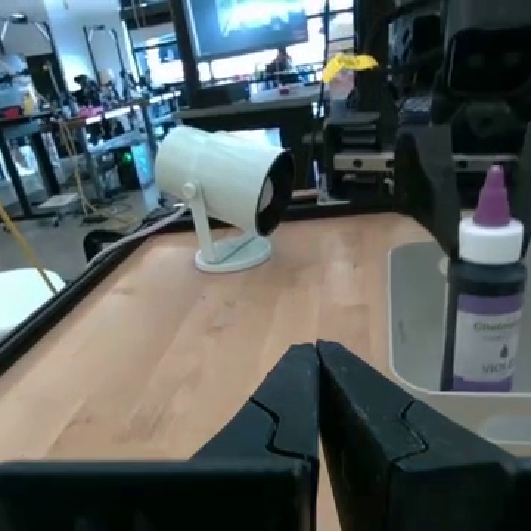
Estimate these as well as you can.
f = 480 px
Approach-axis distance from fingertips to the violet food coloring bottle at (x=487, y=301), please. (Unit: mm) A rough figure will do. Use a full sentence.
Projected onto the approach axis, the distance from the fingertips to the violet food coloring bottle at (x=487, y=301) comes to 104 millimeters.
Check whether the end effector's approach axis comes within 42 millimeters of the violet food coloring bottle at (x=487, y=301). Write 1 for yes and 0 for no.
0
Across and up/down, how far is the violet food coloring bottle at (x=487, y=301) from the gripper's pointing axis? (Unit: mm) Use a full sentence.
In the gripper's own frame, pointing the fingers straight at the violet food coloring bottle at (x=487, y=301) calls for a shift of 91 millimeters to the right and 32 millimeters down.
